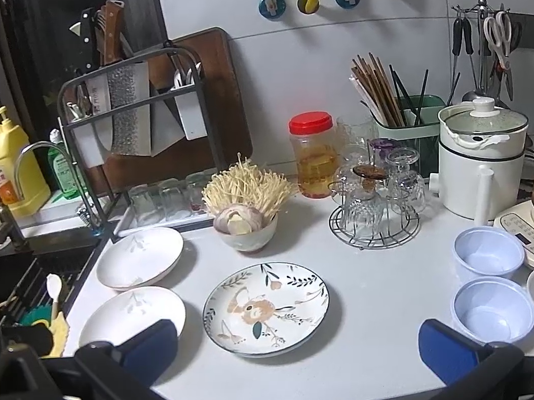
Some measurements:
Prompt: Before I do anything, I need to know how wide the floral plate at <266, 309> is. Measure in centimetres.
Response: 18.3 centimetres

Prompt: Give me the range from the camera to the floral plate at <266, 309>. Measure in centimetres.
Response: 54.5 centimetres

